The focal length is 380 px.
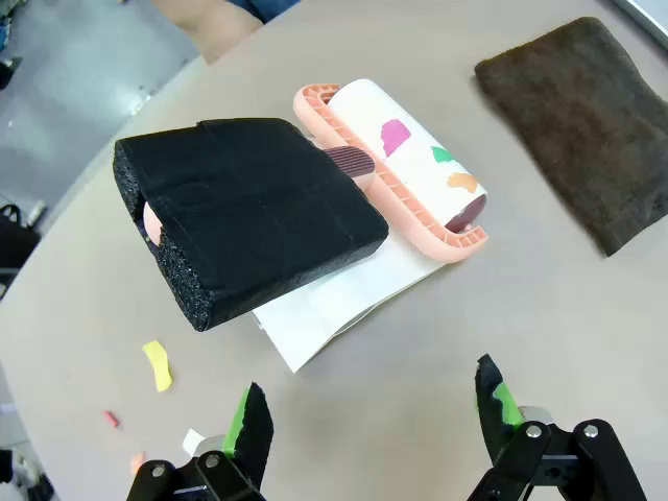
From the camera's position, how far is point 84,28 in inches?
37.97

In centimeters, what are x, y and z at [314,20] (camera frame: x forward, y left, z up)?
(29.3, 1.8, 21.0)

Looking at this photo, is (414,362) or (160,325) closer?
(414,362)

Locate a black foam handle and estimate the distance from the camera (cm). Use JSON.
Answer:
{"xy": [314, 199], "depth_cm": 14.5}

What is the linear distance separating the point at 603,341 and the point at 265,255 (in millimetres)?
230

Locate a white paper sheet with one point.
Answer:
[334,307]

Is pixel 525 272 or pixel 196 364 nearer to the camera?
pixel 525 272

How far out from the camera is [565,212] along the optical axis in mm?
228

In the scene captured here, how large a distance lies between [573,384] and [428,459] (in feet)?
0.356

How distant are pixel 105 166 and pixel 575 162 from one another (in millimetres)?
392

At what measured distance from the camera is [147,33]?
3.765 ft

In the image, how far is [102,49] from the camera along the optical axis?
1075mm

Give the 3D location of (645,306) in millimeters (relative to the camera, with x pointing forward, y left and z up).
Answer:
(204, -221, -36)

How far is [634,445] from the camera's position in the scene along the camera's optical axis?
187 millimetres

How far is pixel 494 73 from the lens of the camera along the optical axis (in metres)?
0.240

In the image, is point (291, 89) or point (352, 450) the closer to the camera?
point (352, 450)

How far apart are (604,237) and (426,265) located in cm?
13.5

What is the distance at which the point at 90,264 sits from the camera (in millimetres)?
289

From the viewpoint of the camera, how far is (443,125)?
254 millimetres
